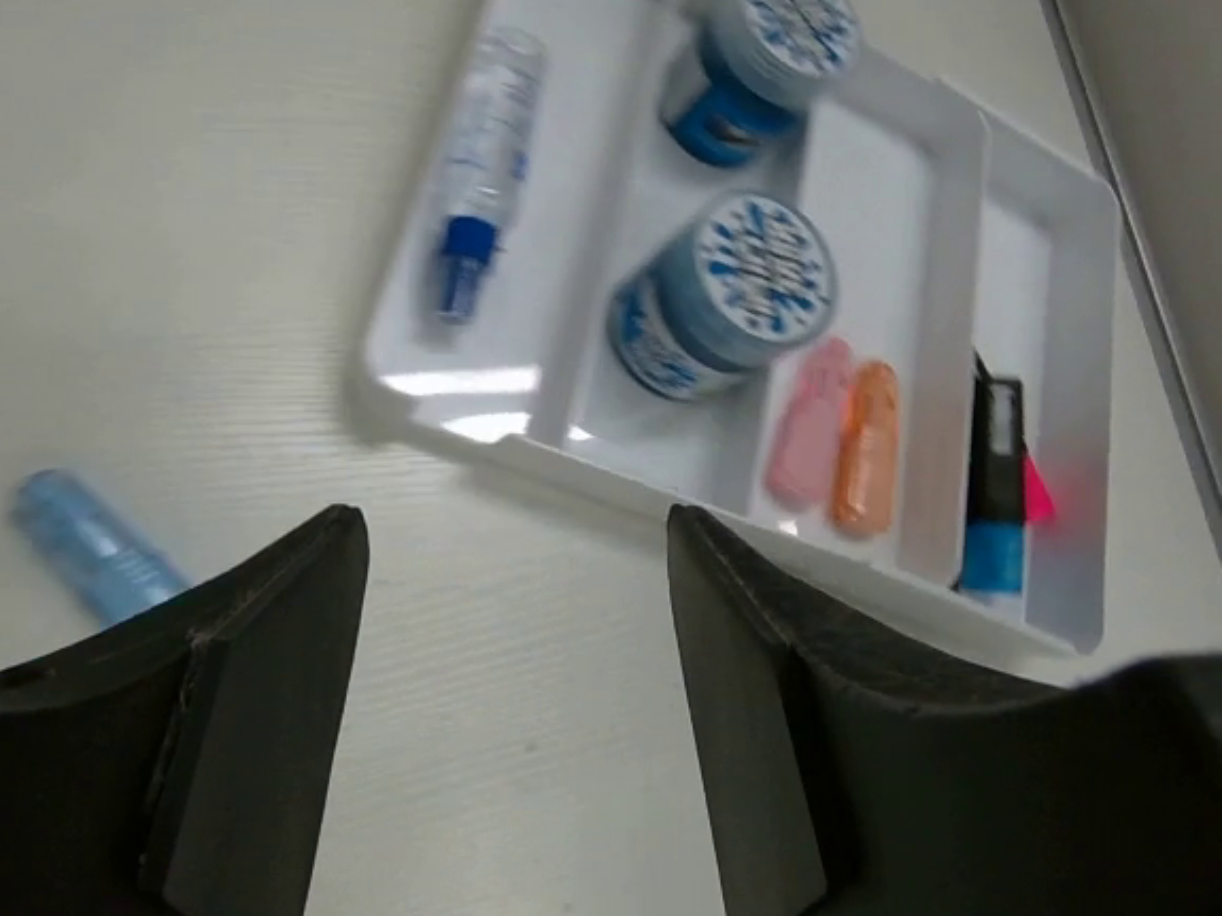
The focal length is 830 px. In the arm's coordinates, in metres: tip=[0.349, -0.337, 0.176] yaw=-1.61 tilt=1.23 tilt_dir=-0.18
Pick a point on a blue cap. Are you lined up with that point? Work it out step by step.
Blue cap: pixel (468, 243)
Going straight down, the gripper lands at: (358, 606)
Offset right in the image ≈ 0.027 m
Offset up in the image ≈ 0.133 m
Image right, in the arm's axes = (cos(yaw), sin(yaw)) = (cos(-1.61), sin(-1.61)) = (-0.039, -0.999)
Image up, in the arm's axes = (-sin(yaw), cos(yaw)) = (0.999, -0.039)
Move = offset right × image right + offset up × image up = 0.027 × (-0.039, -0.999) + 0.133 × (0.999, -0.039) = (0.132, -0.032) m
New position = tip + move = (0.349, -0.337) + (0.132, -0.032) = (0.481, -0.369) m
Distance to move = √(0.132² + (-0.032)²) = 0.136 m
Lined up (within 0.02 m)? 0.136 ≥ 0.02, so no
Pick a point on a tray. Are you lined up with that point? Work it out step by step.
Tray: pixel (525, 385)
Going straight down, the gripper lands at: (358, 606)
Offset right in the image ≈ 0.061 m
Offset up in the image ≈ 0.089 m
Image right, in the arm's axes = (cos(yaw), sin(yaw)) = (cos(-1.61), sin(-1.61)) = (-0.039, -0.999)
Image up, in the arm's axes = (-sin(yaw), cos(yaw)) = (0.999, -0.039)
Move = offset right × image right + offset up × image up = 0.061 × (-0.039, -0.999) + 0.089 × (0.999, -0.039) = (0.087, -0.064) m
New position = tip + move = (0.349, -0.337) + (0.087, -0.064) = (0.436, -0.401) m
Distance to move = √(0.087² + (-0.064)²) = 0.108 m
Lined up (within 0.02 m)? 0.108 ≥ 0.02, so no
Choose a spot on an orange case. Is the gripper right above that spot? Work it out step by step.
Orange case: pixel (866, 477)
Going straight down, the gripper lands at: (358, 606)
Offset right in the image ≈ 0.219 m
Offset up in the image ≈ 0.063 m
Image right, in the arm's axes = (cos(yaw), sin(yaw)) = (cos(-1.61), sin(-1.61)) = (-0.039, -0.999)
Image up, in the arm's axes = (-sin(yaw), cos(yaw)) = (0.999, -0.039)
Move = offset right × image right + offset up × image up = 0.219 × (-0.039, -0.999) + 0.063 × (0.999, -0.039) = (0.054, -0.221) m
New position = tip + move = (0.349, -0.337) + (0.054, -0.221) = (0.403, -0.558) m
Distance to move = √(0.054² + (-0.221)²) = 0.228 m
Lined up (within 0.02 m)? 0.228 ≥ 0.02, so no
